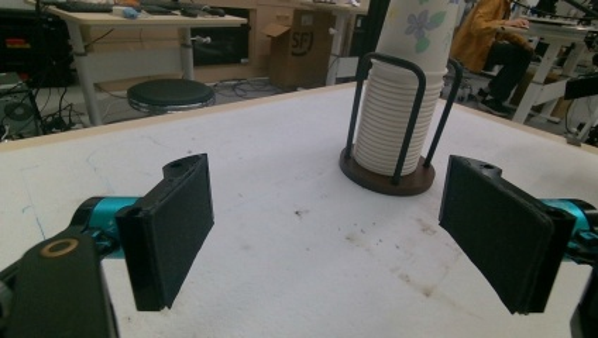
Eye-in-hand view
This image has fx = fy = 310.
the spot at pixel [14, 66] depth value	6 feet
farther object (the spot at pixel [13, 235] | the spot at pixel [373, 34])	the spot at pixel [373, 34]
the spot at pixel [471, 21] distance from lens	9 feet
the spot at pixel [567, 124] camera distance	9 feet
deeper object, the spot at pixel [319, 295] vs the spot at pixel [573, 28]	the spot at pixel [573, 28]
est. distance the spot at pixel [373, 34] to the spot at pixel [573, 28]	3 feet
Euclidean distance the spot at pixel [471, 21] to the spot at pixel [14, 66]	11 feet
